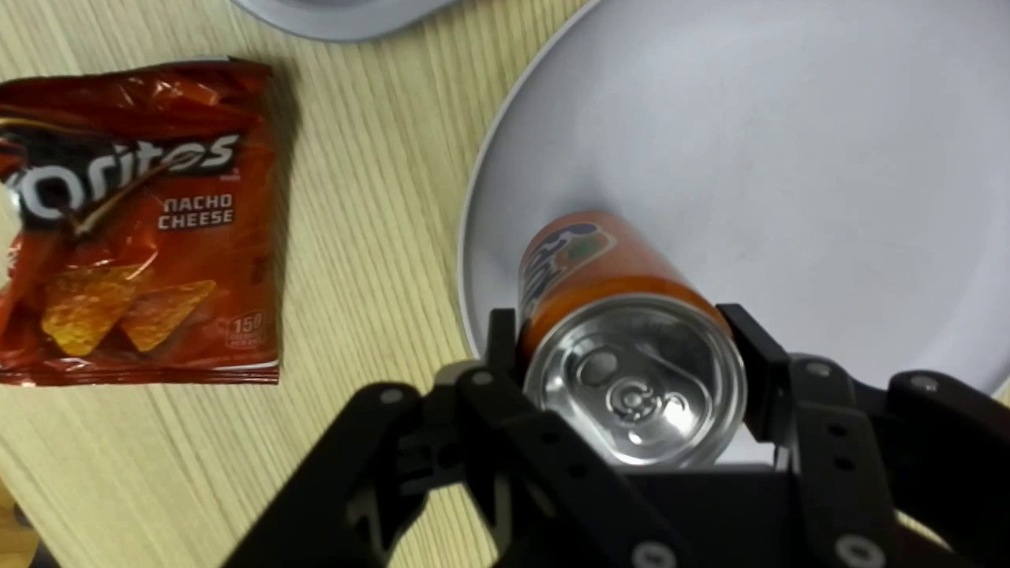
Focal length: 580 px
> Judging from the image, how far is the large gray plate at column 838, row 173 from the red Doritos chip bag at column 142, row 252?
10.7 in
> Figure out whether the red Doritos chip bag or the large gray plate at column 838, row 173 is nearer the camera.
the red Doritos chip bag
